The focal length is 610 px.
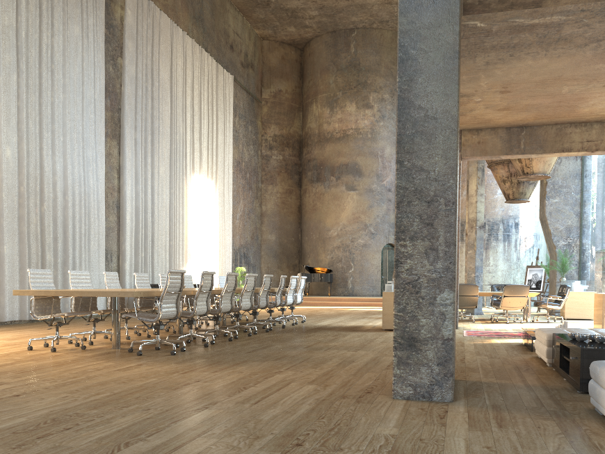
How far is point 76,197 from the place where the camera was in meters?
14.0

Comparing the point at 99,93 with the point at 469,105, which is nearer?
the point at 469,105

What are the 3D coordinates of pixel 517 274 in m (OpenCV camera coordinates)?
(8.65, 1.94, 24.61)

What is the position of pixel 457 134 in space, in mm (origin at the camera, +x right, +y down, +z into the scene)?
(1120, -660, 4565)

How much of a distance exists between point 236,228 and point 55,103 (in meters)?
11.6

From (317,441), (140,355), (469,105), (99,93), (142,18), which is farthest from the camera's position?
(142,18)

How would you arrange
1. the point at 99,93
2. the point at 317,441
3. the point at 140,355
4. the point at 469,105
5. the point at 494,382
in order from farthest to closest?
the point at 99,93, the point at 469,105, the point at 140,355, the point at 494,382, the point at 317,441

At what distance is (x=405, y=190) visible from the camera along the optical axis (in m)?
4.62

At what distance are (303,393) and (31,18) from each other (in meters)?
11.3

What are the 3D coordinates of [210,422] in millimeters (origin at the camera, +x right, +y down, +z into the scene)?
(-571, 1203, 3656)

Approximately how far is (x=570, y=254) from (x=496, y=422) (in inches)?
594

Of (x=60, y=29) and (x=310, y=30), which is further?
(x=310, y=30)

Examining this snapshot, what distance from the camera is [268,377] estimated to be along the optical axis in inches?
216

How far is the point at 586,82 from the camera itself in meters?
9.37

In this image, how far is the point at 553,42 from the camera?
7890mm

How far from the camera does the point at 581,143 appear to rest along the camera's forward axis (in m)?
11.6

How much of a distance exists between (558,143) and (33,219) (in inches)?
409

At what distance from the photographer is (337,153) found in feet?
87.4

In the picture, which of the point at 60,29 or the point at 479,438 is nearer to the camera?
the point at 479,438

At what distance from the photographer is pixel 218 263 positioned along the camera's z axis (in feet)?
71.6

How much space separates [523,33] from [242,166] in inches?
721

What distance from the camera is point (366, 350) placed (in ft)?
25.9

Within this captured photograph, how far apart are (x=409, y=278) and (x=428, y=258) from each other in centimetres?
20
